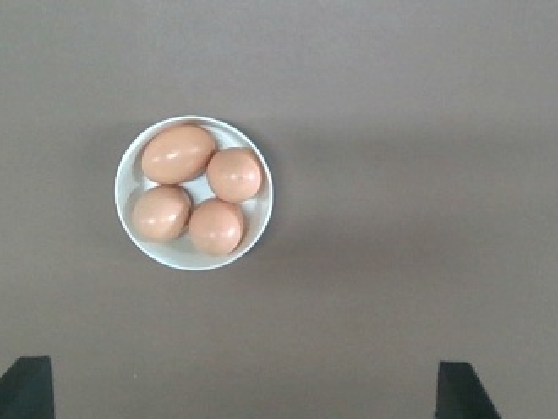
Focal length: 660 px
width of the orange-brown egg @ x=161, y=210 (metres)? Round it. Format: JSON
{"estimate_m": 0.04}
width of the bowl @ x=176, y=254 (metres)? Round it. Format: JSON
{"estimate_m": 0.12}
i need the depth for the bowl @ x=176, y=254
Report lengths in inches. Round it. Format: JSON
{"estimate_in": 20}
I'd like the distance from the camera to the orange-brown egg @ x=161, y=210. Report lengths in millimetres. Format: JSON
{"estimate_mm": 490}
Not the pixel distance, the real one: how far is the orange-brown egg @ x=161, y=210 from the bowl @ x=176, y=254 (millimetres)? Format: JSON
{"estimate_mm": 38}
